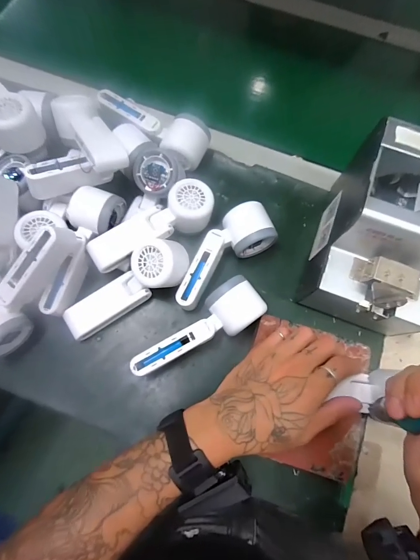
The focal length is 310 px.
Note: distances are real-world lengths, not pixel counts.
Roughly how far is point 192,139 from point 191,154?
0.74 inches

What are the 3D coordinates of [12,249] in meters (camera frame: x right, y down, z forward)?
(-0.230, -0.035, 0.358)

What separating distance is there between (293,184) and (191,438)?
0.349 m

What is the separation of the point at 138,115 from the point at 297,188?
24.0cm

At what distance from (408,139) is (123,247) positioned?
12.64 inches

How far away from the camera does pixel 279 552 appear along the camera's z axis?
0.432m

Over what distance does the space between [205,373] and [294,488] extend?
0.154 metres

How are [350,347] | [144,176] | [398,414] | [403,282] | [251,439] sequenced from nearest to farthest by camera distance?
[398,414], [251,439], [403,282], [350,347], [144,176]

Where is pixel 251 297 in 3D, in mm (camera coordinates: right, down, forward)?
(48, 20, 355)

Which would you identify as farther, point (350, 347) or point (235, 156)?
point (235, 156)

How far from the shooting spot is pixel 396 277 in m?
0.307

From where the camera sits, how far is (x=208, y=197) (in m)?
0.384

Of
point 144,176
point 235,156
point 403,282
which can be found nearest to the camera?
point 403,282

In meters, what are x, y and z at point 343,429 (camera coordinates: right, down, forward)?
(0.138, 0.154, 0.316)

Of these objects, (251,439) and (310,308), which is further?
(310,308)

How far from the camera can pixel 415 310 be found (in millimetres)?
413

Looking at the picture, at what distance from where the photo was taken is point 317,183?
0.446 metres

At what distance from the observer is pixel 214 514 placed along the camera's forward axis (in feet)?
1.454

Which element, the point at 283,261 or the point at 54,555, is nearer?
the point at 54,555

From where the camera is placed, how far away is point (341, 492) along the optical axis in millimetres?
332

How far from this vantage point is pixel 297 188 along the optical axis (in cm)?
43.6

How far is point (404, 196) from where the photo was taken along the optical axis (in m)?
0.349

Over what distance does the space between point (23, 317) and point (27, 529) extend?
0.202m
